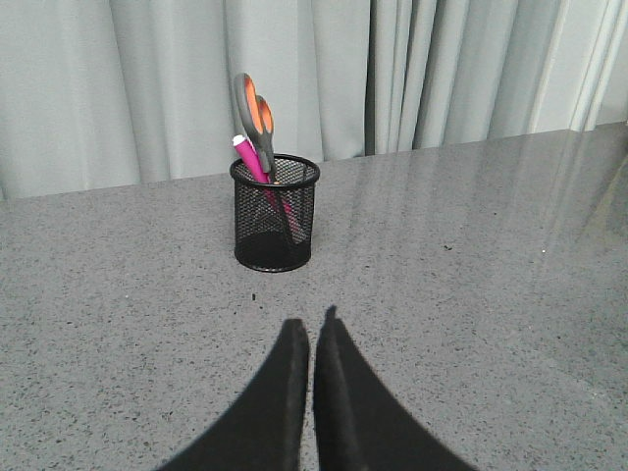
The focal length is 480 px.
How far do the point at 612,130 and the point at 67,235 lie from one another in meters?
1.054

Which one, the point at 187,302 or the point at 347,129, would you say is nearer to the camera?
the point at 187,302

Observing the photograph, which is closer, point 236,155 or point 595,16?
point 236,155

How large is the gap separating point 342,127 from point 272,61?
0.180 m

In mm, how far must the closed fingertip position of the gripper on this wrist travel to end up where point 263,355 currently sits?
275

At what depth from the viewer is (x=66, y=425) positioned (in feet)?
1.022

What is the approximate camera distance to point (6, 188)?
593 millimetres

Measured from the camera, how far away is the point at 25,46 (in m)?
0.542

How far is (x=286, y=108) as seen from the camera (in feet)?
2.282

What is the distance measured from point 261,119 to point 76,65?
24.1 cm

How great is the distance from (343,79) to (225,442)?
0.735 metres

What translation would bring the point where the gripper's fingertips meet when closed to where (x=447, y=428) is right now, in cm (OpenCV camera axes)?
(9.0, 11.0, 21.2)

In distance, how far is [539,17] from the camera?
881 mm

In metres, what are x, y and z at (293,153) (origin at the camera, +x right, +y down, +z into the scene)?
(-0.031, -0.094, 0.728)

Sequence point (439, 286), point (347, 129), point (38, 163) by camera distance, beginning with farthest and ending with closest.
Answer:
point (347, 129) > point (38, 163) > point (439, 286)

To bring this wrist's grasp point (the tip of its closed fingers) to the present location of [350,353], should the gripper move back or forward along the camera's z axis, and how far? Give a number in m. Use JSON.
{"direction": "back", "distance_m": 0.023}

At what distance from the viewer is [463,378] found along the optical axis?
37.0cm

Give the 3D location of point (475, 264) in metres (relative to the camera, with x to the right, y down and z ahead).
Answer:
(0.172, 0.052, 0.518)

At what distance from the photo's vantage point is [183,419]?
32.1cm

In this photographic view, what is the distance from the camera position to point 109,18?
56.0cm

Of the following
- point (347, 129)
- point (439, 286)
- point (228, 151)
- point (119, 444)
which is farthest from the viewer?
point (347, 129)

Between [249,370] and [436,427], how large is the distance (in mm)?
138

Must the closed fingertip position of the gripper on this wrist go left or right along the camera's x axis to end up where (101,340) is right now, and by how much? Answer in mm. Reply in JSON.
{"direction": "left", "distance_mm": 167}

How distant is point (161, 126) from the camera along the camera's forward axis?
2.121 feet

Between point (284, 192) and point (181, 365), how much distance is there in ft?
0.566

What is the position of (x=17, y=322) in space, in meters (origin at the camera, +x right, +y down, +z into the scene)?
(-0.241, 0.086, 0.396)

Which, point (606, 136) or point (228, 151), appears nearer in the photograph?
point (228, 151)
